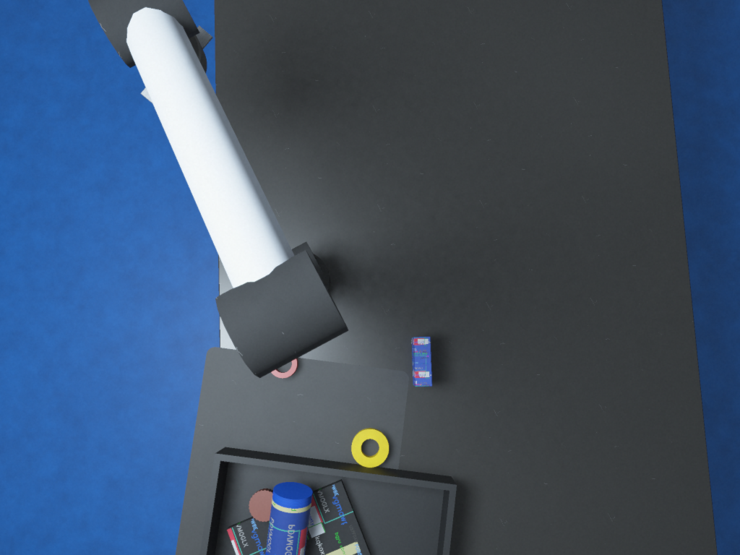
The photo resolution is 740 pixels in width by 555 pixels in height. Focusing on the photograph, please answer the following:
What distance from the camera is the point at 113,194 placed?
2.069 m

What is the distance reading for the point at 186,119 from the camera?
0.637m

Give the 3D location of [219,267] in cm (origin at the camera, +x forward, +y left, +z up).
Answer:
(118.7, 27.4, 1.8)

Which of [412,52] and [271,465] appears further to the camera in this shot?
[412,52]

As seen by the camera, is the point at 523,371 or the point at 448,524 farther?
the point at 523,371

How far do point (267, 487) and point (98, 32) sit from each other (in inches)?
66.36

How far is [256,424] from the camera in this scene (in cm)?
115.4

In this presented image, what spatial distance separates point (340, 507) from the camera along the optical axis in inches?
43.93

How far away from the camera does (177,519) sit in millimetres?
1953

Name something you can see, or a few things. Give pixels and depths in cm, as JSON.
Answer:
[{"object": "cap", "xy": [261, 504], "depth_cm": 110.0}]

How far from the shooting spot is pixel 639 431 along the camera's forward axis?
1151 mm

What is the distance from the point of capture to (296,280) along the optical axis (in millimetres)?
551

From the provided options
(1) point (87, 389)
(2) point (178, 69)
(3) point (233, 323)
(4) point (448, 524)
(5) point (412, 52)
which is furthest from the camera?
(1) point (87, 389)

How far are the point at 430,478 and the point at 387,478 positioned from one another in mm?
79

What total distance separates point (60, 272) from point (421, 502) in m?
1.451

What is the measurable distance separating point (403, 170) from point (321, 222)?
179 mm

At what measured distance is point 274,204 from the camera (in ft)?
3.939

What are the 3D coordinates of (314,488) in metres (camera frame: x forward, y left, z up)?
(1.138, 0.096, -0.368)
